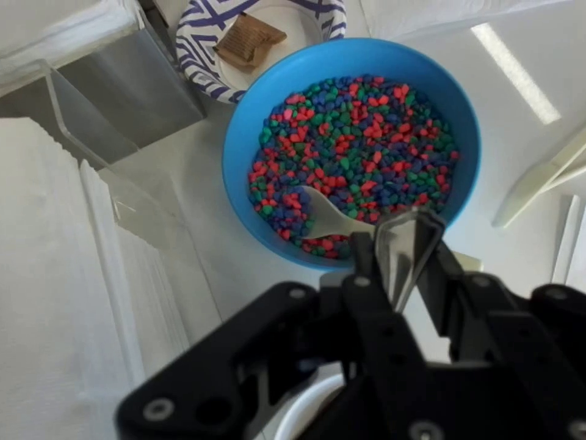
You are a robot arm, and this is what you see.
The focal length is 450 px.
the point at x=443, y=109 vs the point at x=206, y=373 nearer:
The point at x=206, y=373
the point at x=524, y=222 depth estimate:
33.1 cm
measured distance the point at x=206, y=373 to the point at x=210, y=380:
0.3 cm
